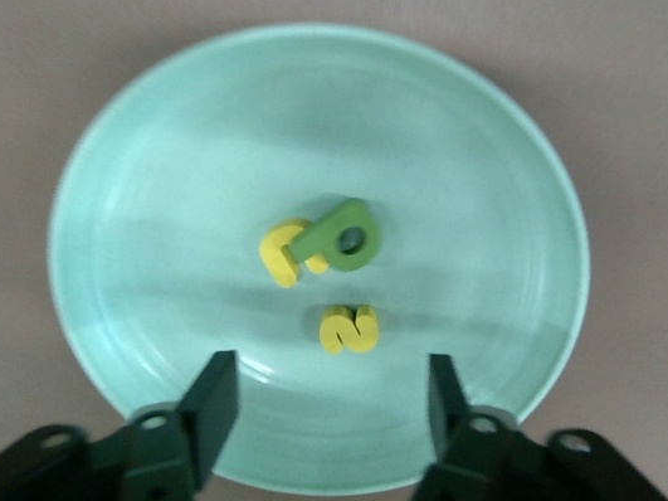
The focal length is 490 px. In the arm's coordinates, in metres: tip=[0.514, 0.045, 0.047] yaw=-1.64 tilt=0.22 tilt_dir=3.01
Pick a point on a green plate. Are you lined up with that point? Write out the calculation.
Green plate: at (262, 126)
Where the gripper would land: (342, 312)
Gap right in the image ~ -0.028 m
Gap up in the image ~ 0.077 m
Image right, in the arm's axes = (cos(yaw), sin(yaw)) = (cos(-1.64), sin(-1.64)) = (-0.069, -0.998)
Image up, in the arm's axes = (-sin(yaw), cos(yaw)) = (0.998, -0.069)
Move = gap right * image right + gap up * image up = -0.028 * (-0.069, -0.998) + 0.077 * (0.998, -0.069) = (0.079, 0.023) m
Target = tip + move = (0.514, 0.045) + (0.079, 0.023) = (0.593, 0.068) m
Length of the move = sqrt(0.079**2 + 0.023**2) = 0.082 m
Lined up (within 0.02 m)? 0.082 >= 0.02, so no
